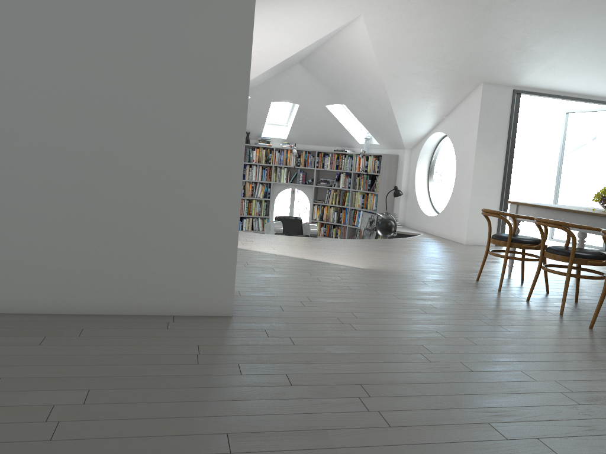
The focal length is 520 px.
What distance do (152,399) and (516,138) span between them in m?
23.0

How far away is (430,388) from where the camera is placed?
2.47 m

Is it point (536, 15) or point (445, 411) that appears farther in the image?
point (536, 15)

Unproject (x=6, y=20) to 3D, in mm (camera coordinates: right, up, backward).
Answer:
(-1631, 1047, -2882)

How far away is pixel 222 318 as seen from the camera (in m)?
3.28

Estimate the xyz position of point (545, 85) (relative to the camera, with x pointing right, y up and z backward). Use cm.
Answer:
(367, 190, -793)

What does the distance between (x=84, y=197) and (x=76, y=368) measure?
1.09 meters

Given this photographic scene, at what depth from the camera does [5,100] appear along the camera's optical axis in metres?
2.92

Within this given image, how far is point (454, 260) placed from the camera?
20.9 feet

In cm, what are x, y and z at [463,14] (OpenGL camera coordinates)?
(195, 239, -636)

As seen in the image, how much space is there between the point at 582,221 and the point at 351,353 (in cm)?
295

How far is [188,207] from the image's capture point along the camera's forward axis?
321 centimetres

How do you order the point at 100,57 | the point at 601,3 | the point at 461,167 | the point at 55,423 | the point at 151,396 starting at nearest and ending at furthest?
the point at 55,423, the point at 151,396, the point at 100,57, the point at 601,3, the point at 461,167

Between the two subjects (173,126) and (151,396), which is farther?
(173,126)

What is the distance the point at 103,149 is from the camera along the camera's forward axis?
10.1 ft

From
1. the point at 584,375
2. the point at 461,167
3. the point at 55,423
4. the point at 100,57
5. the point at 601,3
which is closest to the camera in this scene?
the point at 55,423

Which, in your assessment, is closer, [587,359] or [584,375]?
[584,375]

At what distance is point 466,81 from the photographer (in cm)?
778

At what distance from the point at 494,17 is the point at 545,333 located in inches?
172

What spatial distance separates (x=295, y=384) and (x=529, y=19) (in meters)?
5.88

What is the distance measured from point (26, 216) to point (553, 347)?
10.6ft

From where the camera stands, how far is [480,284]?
199 inches

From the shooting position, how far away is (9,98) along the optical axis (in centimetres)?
292
